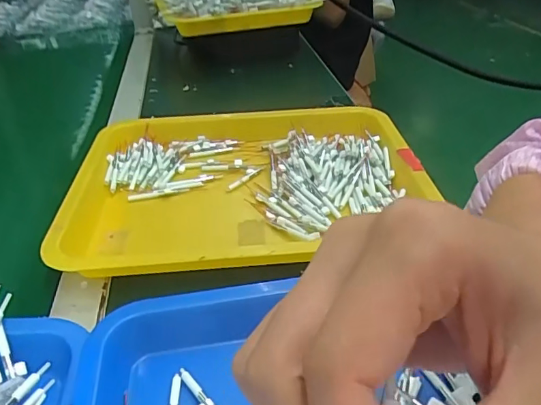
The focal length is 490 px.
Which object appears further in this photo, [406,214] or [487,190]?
[487,190]

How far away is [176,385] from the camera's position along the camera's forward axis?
30.9 cm

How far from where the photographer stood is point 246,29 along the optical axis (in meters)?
0.78

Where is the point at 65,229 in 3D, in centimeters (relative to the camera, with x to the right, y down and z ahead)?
(-17.1, 2.3, 40.6)

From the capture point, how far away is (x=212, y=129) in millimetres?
576

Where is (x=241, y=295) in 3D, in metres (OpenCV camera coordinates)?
(-0.020, 0.064, 0.335)

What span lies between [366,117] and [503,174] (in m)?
0.27

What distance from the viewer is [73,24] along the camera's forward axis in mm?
1106

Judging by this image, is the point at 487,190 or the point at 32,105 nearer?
the point at 487,190

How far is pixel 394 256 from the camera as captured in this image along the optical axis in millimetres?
114

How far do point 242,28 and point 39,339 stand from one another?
603 mm

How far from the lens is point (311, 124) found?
0.58 meters

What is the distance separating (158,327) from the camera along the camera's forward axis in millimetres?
329

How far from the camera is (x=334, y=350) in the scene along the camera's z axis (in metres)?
0.11

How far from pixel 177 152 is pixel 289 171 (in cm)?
13.6

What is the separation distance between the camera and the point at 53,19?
1.12 m

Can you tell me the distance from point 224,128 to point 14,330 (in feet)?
1.08

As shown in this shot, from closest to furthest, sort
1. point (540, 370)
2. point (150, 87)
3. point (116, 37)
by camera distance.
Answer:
point (540, 370) → point (150, 87) → point (116, 37)

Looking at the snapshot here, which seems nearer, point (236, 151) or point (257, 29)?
point (236, 151)

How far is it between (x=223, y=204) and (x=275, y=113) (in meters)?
0.15

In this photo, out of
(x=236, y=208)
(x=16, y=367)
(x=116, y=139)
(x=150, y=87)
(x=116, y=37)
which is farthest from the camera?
(x=116, y=37)

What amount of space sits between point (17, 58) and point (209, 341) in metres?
1.07

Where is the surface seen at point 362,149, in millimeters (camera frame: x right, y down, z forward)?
(97, -56, 507)
